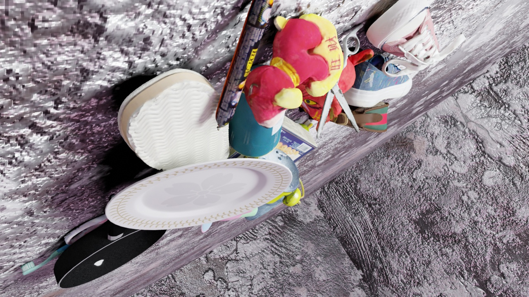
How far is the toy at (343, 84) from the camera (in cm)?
54.0
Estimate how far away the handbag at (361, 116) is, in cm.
72.3
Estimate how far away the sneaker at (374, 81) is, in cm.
70.2
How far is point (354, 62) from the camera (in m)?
0.617
